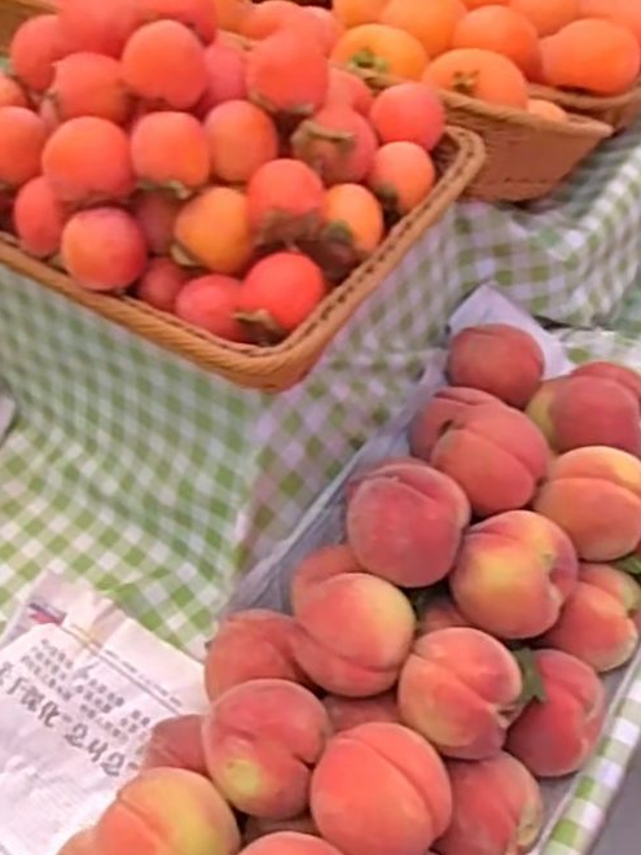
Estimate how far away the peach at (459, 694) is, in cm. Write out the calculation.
Endpoints: (459, 627), (459, 759)
Real size ≈ 7.3 cm
Apparent size = 759 - 627 = 132 px
Focal length ≈ 890 px
Depth = focal length · real size / apparent size = 890 · 7.3 / 132 = 49.2 cm
